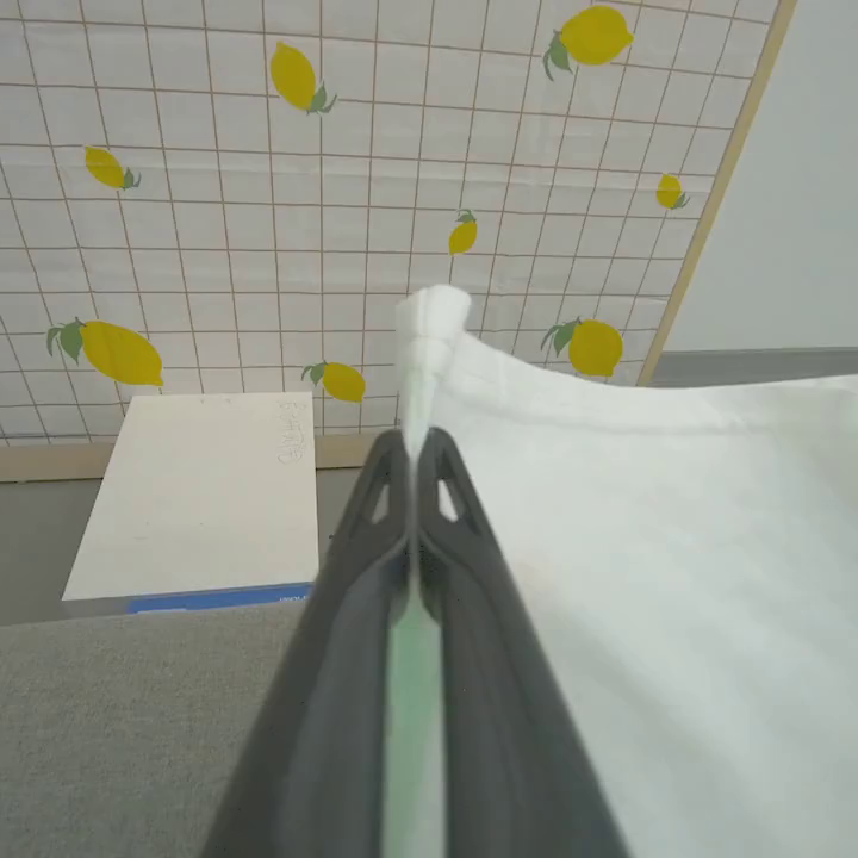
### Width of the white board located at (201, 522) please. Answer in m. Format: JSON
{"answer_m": 0.218}

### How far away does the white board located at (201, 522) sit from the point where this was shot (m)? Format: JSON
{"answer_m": 0.575}

